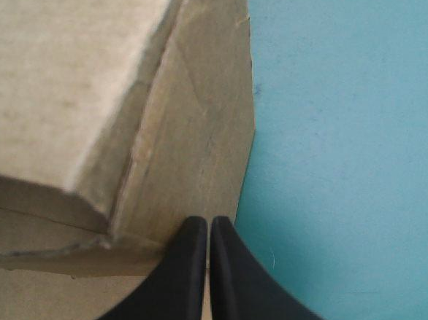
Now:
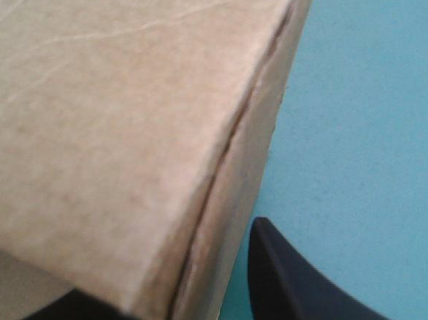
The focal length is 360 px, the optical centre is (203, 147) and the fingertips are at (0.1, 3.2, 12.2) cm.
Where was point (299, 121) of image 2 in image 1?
[283, 49]
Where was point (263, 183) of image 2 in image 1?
[257, 117]
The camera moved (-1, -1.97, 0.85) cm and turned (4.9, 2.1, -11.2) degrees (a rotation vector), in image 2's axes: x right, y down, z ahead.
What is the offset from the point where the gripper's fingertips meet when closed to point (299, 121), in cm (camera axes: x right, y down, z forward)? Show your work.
Same point in image 1: (283, 49)
Lens distortion: small
With the camera's turn undone = (283, 49) rotated by (-4.9, -2.1, 11.2) degrees = (282, 97)
Disparity in y = 97 - 121 = -24 px
Pixels from centre = 97 - 147 = -50 px
Depth = (focal length * move down - pixels from centre * move ahead) / disparity = (360 * (-1.97) - (-50) * 0.85) / (-24) = (-709.2 - (-42.5)) / (-24) = -666.7 / (-24) = 27.8 cm
Right of the camera = (x - centre x) * depth / focal length = (299 - 203) * 27.8 / 360 = 7.4 cm
Down from the camera = (y - centre y) * depth / focal length = (121 - 147) * 27.8 / 360 = -2.0 cm
Offset = (right, down, depth) - fingertips = (7.4, -2.0, 27.8) - (0.1, 3.2, 12.2) = (7.3, -5.2, 15.6) cm
Is that point where the fingertips would close? no
